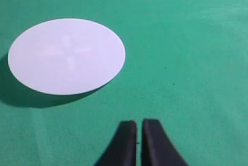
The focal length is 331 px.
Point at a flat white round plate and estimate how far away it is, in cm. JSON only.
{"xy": [65, 56], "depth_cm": 34.6}
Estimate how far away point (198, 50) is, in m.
0.35
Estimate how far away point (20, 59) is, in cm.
33.9
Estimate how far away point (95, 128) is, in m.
0.28
